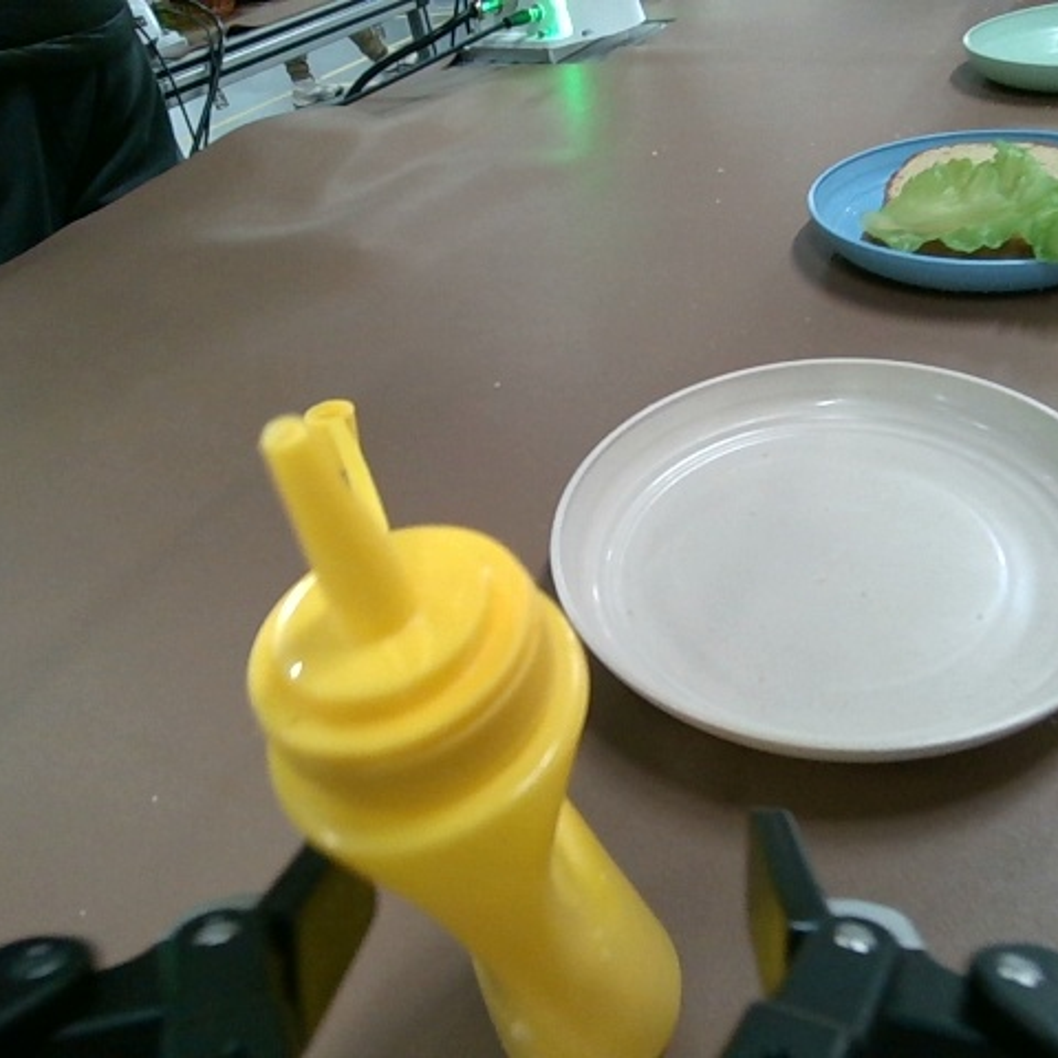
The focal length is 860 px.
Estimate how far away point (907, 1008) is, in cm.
10.2
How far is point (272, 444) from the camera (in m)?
0.090
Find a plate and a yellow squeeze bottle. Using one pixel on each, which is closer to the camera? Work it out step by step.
Plate: at (834, 560), depth ≈ 30.7 cm
Yellow squeeze bottle: at (419, 677), depth ≈ 9.9 cm
Comparison: 9.9 < 30.7
Answer: yellow squeeze bottle
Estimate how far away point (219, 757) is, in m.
0.286
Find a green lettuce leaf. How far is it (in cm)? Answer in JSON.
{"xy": [962, 203], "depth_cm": 44.1}
